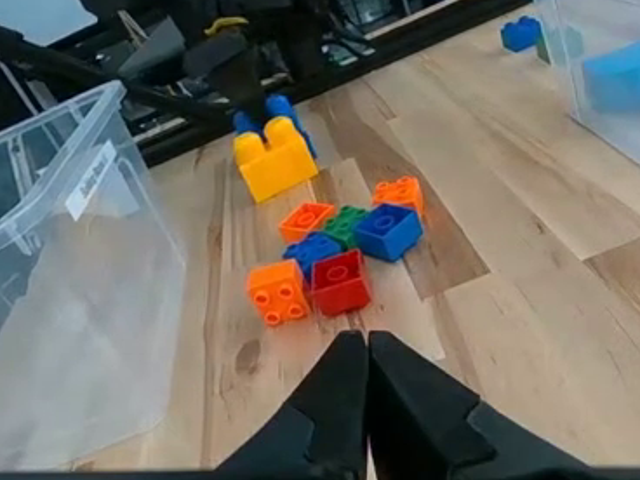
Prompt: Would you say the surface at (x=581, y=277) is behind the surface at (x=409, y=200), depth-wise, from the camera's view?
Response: no

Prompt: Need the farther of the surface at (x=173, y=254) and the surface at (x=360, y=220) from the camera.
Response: The surface at (x=173, y=254) is further.

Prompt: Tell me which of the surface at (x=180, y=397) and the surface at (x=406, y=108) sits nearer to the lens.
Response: Going with the surface at (x=180, y=397).

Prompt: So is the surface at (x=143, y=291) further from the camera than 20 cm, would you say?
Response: yes

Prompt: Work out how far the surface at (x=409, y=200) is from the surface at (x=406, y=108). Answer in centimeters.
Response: Just about 21.4 cm.

